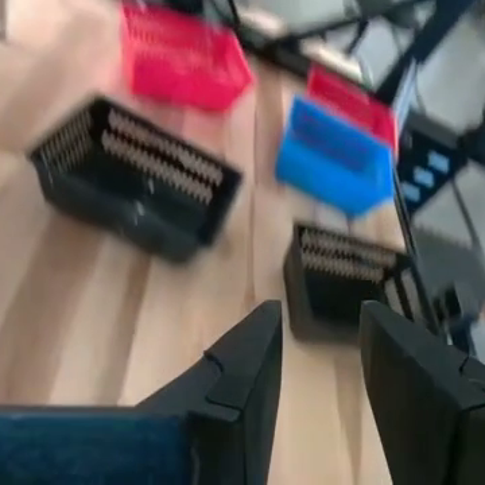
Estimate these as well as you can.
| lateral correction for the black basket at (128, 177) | Left. |
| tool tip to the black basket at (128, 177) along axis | 0.327m. |
